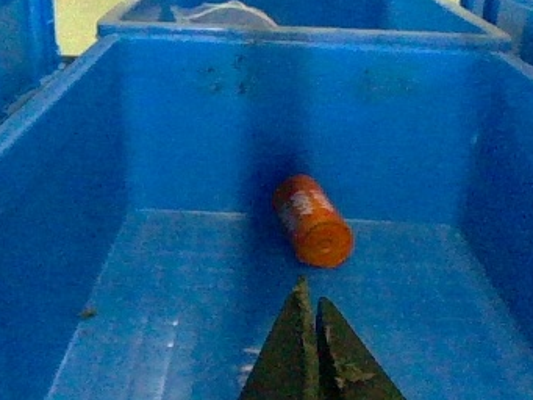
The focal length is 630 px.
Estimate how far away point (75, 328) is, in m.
0.416
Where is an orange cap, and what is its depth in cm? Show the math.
Location: (318, 228)
Edge pixels: (288, 234), (335, 211)
Span in the image = √((335 − 288)² + (234 − 211)²) = 52 px
Physical span ≈ 4.1 cm
Distance = focal length × physical span ÷ span in the image = 630 × 4.1 ÷ 52 = 49.7 cm
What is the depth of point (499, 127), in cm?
47.2
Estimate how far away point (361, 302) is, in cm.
45.2
